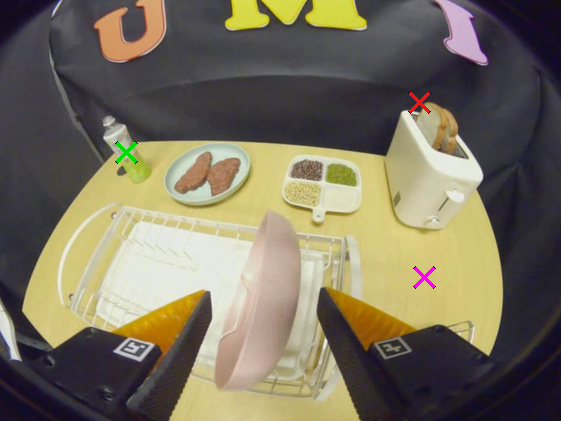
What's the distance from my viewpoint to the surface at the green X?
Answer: ~39.5 cm
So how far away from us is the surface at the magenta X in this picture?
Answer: ~31.1 cm
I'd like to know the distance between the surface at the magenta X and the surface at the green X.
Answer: ~67.3 cm
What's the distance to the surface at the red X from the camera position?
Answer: ~41.4 cm
